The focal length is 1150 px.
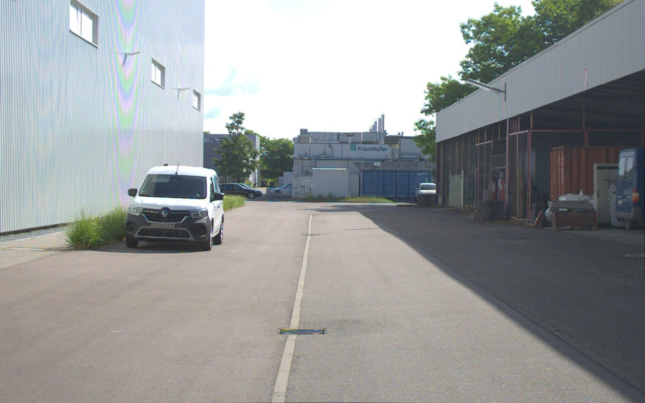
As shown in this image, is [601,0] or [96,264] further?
[601,0]

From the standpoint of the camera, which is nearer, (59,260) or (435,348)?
(435,348)

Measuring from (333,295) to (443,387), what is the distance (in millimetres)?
7401

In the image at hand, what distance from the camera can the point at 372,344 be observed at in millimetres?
11153

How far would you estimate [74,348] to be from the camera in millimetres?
10400

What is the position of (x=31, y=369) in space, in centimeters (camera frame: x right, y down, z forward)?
(-231, 137, 919)

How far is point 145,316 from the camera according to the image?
43.0ft

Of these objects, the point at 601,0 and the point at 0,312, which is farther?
the point at 601,0

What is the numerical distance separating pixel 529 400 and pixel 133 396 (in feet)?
9.18

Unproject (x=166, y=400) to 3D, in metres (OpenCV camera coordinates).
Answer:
(-1.10, 1.43, 8.18)

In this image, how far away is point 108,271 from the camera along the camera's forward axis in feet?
61.7

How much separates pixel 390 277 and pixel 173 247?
8152 millimetres

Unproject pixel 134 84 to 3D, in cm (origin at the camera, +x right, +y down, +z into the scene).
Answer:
(-676, -408, 4179)

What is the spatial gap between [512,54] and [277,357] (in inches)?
2566

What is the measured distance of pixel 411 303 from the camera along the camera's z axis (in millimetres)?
14655

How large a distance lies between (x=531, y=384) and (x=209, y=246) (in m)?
17.8

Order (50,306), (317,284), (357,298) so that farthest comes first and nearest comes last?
1. (317,284)
2. (357,298)
3. (50,306)

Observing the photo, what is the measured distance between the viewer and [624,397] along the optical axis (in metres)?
8.06

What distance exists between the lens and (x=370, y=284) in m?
17.4

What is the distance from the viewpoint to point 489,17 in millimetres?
78874

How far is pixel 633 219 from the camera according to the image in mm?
31056

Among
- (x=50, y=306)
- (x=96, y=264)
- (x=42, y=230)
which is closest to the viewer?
(x=50, y=306)

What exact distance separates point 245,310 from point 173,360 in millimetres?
3974
